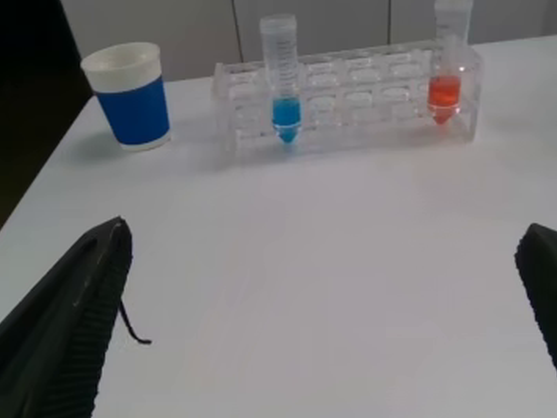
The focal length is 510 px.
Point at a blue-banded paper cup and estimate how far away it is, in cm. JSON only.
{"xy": [123, 74], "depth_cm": 47.5}
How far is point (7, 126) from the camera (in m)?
2.596
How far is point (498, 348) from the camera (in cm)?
29.5
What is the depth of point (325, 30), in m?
1.334
